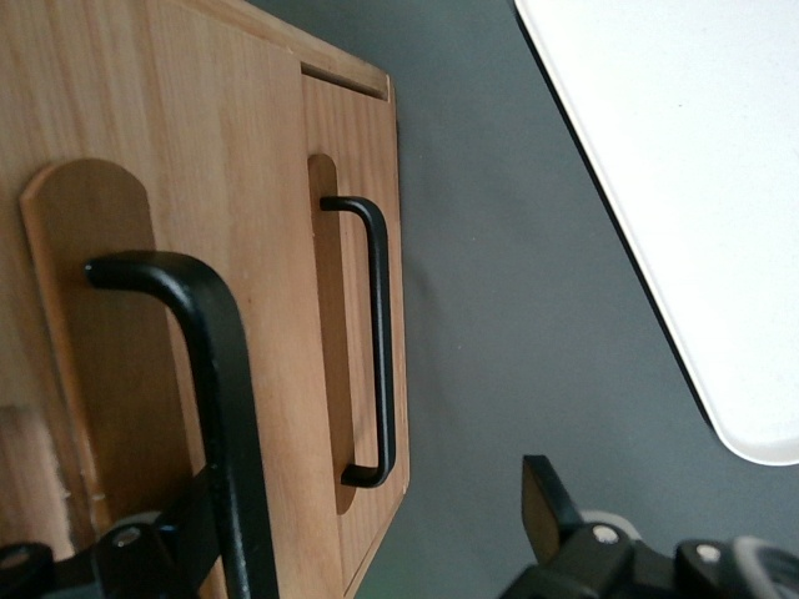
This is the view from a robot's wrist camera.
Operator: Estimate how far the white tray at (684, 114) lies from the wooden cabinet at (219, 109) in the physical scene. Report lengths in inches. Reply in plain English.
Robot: The 3D distance between the wooden cabinet at (219, 109) and the white tray at (684, 114) comes to 10.9 in.
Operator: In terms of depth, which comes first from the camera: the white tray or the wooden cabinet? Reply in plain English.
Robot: Checking the white tray against the wooden cabinet, the one with less depth is the wooden cabinet.
